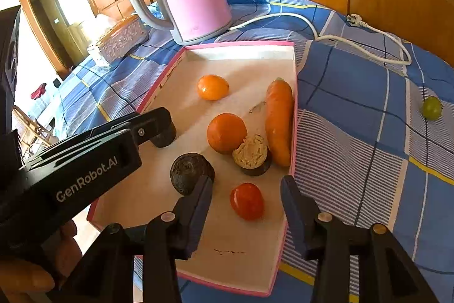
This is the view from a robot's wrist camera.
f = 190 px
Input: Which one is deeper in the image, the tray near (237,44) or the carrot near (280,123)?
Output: the tray
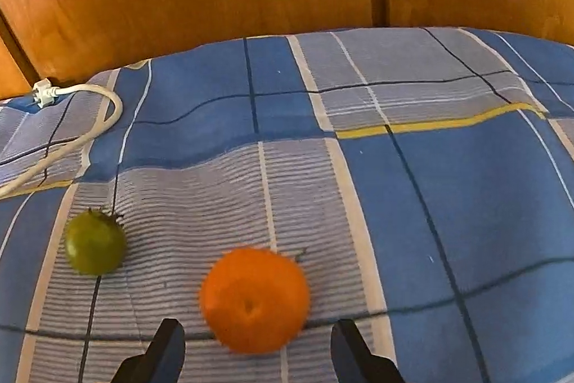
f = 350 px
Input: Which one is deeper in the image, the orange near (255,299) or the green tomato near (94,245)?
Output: the green tomato
